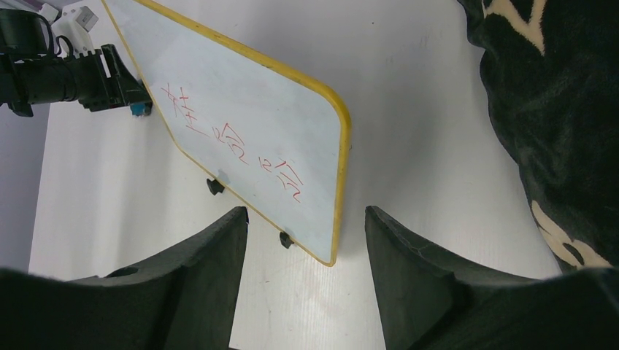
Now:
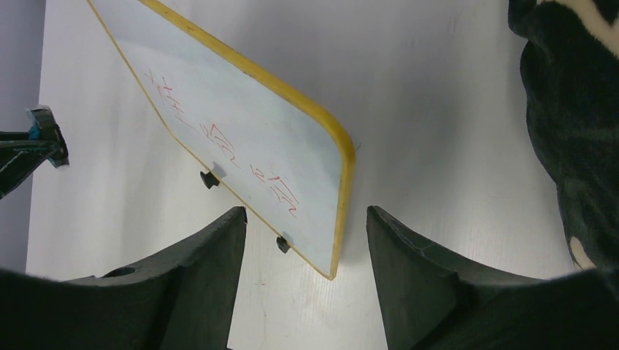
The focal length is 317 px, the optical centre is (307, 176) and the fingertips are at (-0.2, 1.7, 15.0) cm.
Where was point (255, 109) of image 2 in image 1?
[269, 98]
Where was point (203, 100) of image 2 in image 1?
[219, 102]
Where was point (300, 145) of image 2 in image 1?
[307, 123]
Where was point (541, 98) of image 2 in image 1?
[494, 89]
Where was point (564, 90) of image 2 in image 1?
[507, 77]
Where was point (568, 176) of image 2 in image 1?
[521, 147]
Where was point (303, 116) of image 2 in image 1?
[310, 93]
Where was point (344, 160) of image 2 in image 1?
[343, 125]
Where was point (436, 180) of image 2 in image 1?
[419, 177]
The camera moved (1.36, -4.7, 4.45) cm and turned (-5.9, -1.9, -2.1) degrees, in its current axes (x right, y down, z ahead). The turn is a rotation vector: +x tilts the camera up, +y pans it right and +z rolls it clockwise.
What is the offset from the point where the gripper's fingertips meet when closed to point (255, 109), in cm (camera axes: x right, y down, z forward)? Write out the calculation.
Same point in image 1: (269, 98)
Lens distortion: small
Corrected for the turn = (269, 98) rotated by (5.9, 1.9, 2.1) degrees = (282, 61)
Shift in y = 61 - 109 = -48 px
Pixels from centre = 61 - 176 = -115 px
Depth = (focal length * move down - pixels from centre * move ahead) / shift = (317 * (-4.7) - (-115) * 4.45) / (-48) = (-1489.9 - (-511.75)) / (-48) = -978.15 / (-48) = 20.4 cm
Right of the camera = (x - centre x) * depth / focal length = (255 - 307) * 20.4 / 317 = -3.3 cm
Down from the camera = (y - centre y) * depth / focal length = (109 - 176) * 20.4 / 317 = -4.3 cm
Offset = (right, down, depth) - fingertips = (-3.3, -4.3, 20.4) - (-0.2, 1.7, 15.0) = (-3.1, -6.0, 5.4) cm
If I closed now, would that point be between the fingertips? no
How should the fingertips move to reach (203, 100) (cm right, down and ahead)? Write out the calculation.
Same point in image 1: (219, 102)
Lens distortion: small
Corrected for the turn = (219, 102) rotated by (5.9, 1.9, 2.1) degrees = (231, 64)
Shift in y = 64 - 100 = -36 px
Pixels from centre = 64 - 176 = -112 px
Depth = (focal length * move down - pixels from centre * move ahead) / shift = (317 * (-4.7) - (-112) * 4.45) / (-36) = (-1489.9 - (-498.4)) / (-36) = -991.5 / (-36) = 27.5 cm
Right of the camera = (x - centre x) * depth / focal length = (203 - 307) * 27.5 / 317 = -9.0 cm
Down from the camera = (y - centre y) * depth / focal length = (100 - 176) * 27.5 / 317 = -6.6 cm
Offset = (right, down, depth) - fingertips = (-9.0, -6.6, 27.5) - (-0.2, 1.7, 15.0) = (-8.8, -8.3, 12.5) cm
If I closed now, would that point be between the fingertips? no
